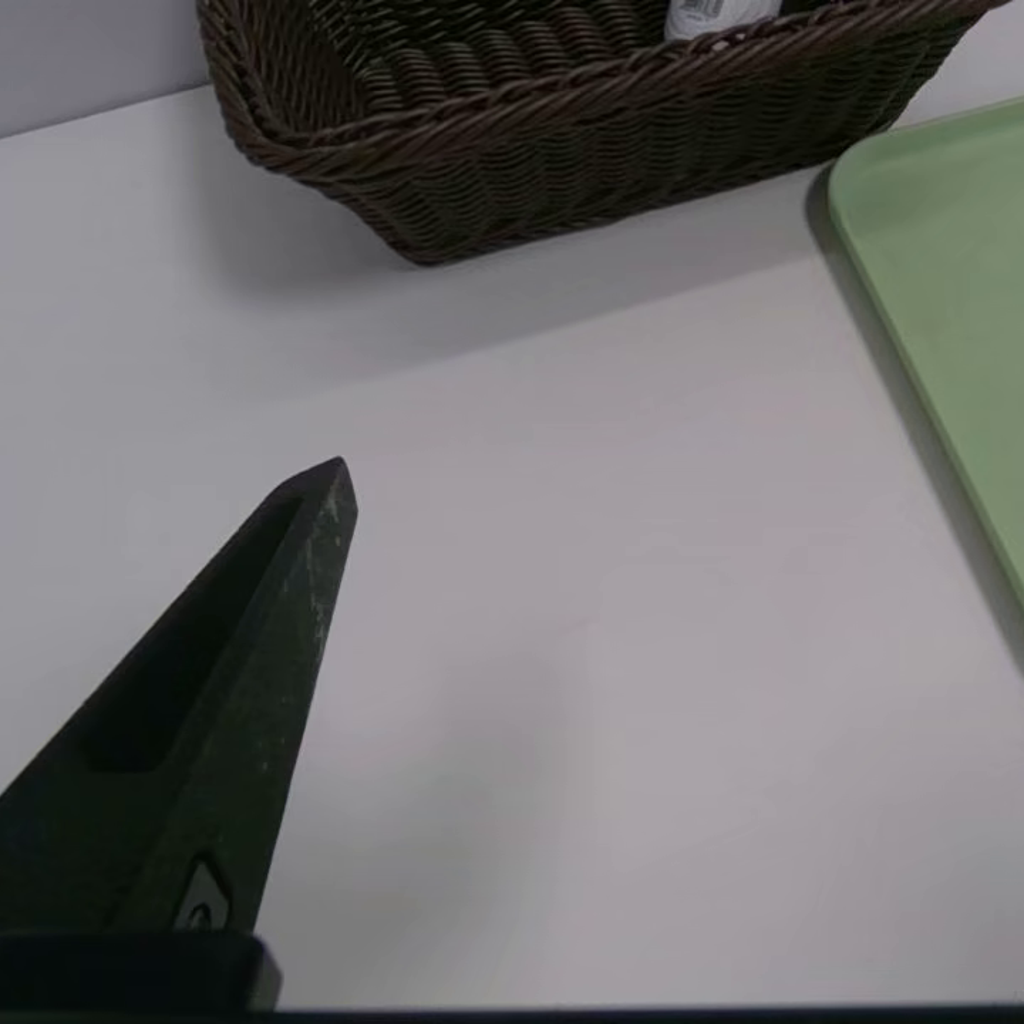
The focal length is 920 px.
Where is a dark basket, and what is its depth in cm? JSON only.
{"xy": [502, 123], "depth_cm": 31.0}
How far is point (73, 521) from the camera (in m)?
0.363
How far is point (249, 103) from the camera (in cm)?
32.1
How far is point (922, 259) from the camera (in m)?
0.377
